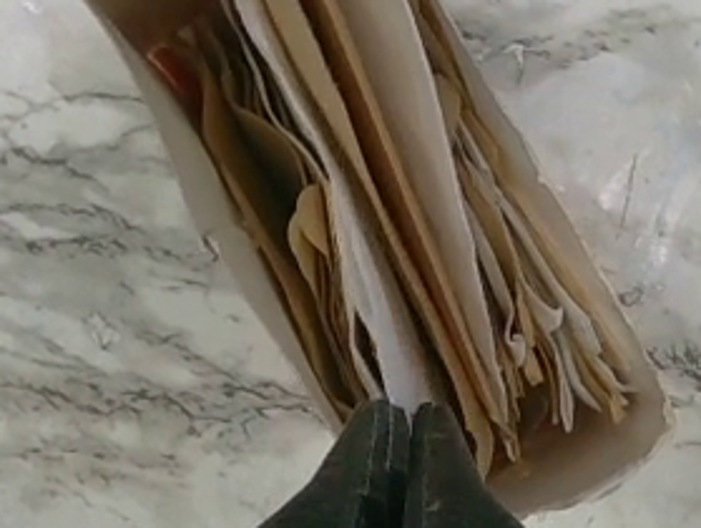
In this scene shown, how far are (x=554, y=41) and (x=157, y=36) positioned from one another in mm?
155

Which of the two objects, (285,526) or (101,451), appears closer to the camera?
(285,526)

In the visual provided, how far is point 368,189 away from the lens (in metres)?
0.137

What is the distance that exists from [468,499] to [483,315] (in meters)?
0.056

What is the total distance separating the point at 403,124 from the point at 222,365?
0.629 ft

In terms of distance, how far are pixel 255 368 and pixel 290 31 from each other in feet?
0.644

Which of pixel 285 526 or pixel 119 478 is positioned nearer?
pixel 285 526

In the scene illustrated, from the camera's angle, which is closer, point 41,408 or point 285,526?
point 285,526

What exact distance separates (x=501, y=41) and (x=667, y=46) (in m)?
0.051

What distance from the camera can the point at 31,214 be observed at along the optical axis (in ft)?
1.013

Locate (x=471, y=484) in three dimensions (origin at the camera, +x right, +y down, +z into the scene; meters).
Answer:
(0.013, 0.024, 0.105)

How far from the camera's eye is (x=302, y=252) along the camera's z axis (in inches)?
6.49

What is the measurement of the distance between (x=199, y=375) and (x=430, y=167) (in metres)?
0.191

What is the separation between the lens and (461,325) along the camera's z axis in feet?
0.495

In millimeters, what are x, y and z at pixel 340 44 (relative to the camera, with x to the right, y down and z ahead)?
(-1, -27, 124)

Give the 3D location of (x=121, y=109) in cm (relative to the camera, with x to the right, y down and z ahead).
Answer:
(-6.8, -4.6, 30.5)

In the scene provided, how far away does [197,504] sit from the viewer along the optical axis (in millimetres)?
314

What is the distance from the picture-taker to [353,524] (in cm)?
9.4

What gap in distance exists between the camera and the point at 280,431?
31.1 cm

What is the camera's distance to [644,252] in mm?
302

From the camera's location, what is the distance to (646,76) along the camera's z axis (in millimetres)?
299
